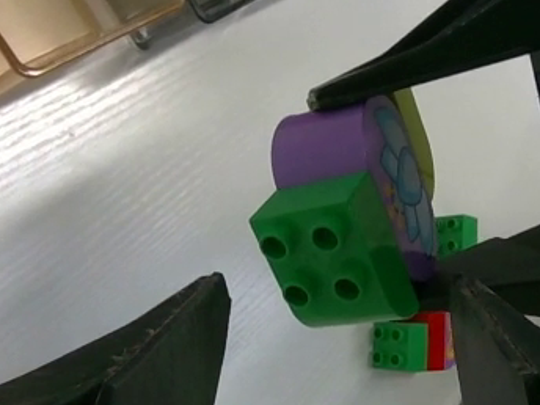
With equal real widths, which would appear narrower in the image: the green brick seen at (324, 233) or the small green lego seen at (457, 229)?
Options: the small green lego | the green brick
the small green lego
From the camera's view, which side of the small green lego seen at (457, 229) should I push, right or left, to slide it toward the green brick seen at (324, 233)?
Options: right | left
right
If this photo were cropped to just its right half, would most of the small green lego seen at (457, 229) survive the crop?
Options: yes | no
yes
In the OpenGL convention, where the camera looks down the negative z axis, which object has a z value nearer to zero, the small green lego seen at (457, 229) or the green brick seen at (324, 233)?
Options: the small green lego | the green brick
the green brick
